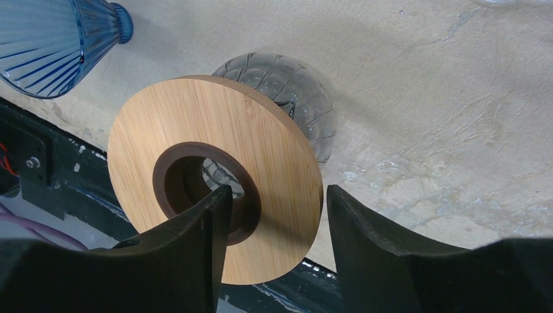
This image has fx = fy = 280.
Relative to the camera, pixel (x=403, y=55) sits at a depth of 18.9 cm.
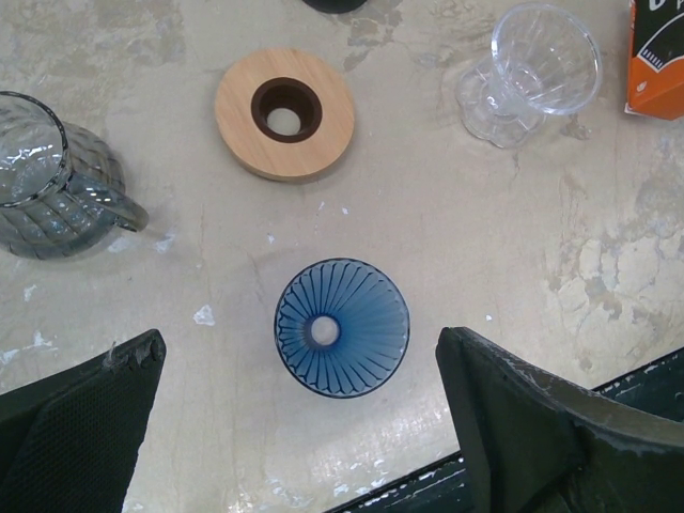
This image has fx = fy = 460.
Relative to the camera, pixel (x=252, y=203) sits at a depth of 39.8 cm.
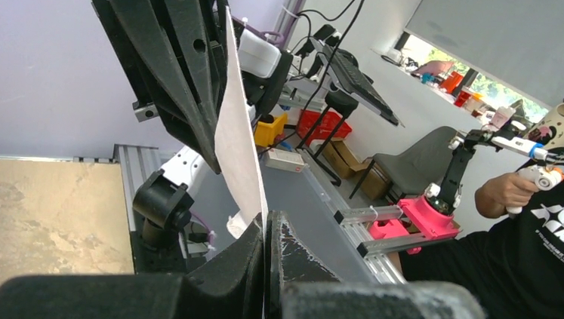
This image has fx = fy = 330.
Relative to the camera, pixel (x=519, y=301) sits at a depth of 84.9 cm.
